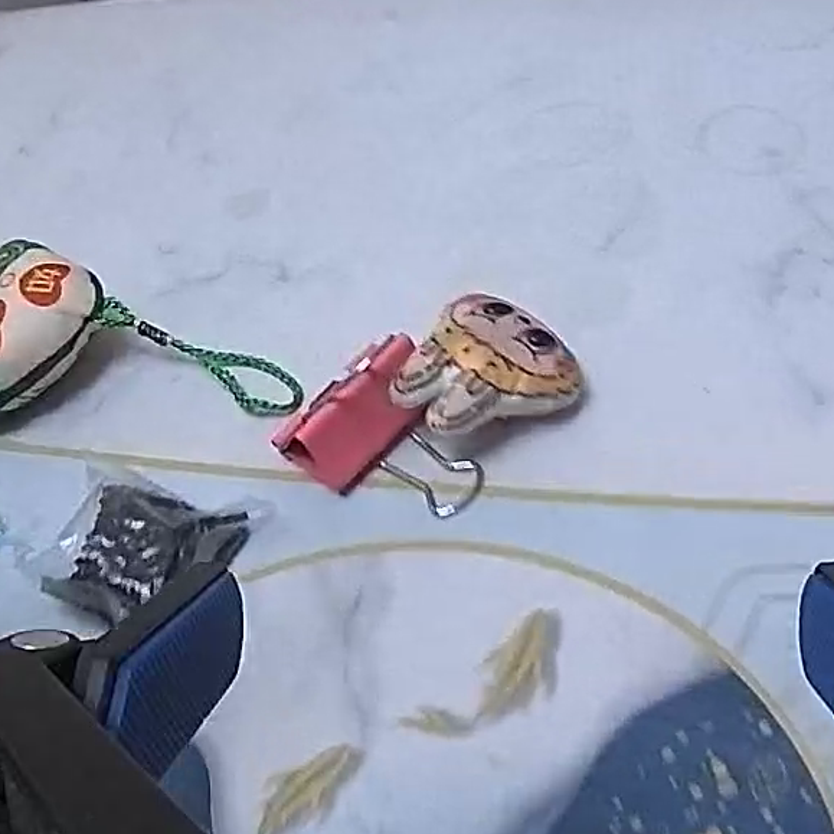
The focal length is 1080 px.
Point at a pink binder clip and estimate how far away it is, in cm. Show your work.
Location: (353, 425)
Opposite edges: (332, 381), (455, 511)
Size in pixels = sqrt((455 - 332)^2 + (511 - 381)^2) = 179 px
Physical size: about 5.6 cm
Distance from the camera = focal length * physical size / size in pixels = 1080 * 5.6 / 179 = 33.8 cm
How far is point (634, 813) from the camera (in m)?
0.259
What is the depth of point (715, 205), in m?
0.403
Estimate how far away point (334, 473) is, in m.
0.335
